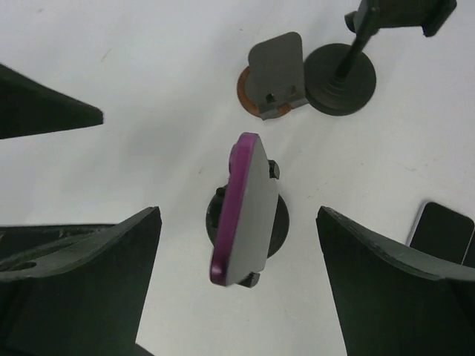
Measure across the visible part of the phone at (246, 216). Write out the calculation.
True size ≈ 7.2 cm
Endpoints: (234, 283), (261, 140)
Size in pixels = √((261 − 234)² + (283 − 140)²) = 146 px
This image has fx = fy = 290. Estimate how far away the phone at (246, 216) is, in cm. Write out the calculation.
Distance from the camera = focal length × true size / size in pixels = 290 × 7.2 / 146 = 14.3 cm
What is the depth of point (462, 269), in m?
0.072
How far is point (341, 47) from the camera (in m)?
0.429
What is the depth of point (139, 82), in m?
0.439
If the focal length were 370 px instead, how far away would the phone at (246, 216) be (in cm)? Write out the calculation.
Distance from the camera = focal length × true size / size in pixels = 370 × 7.2 / 146 = 18.2 cm
